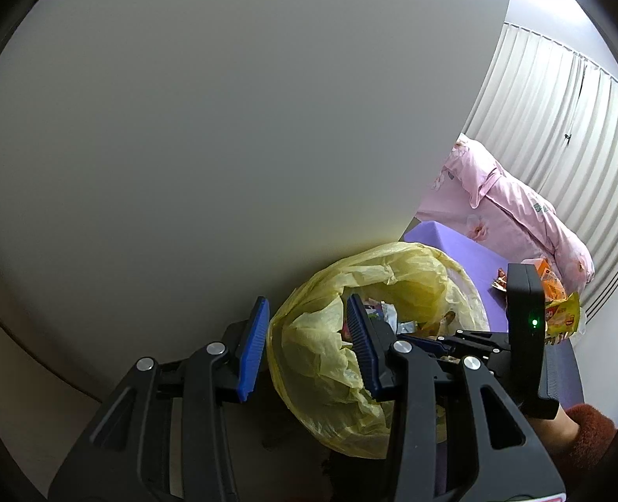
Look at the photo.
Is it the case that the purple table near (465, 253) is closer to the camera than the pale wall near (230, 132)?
No.

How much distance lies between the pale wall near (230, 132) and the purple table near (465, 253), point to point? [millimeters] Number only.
493

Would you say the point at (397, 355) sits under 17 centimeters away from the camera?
Yes.

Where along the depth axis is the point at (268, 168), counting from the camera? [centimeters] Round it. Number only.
16

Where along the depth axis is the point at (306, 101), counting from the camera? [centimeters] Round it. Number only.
13

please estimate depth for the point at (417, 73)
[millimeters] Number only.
140

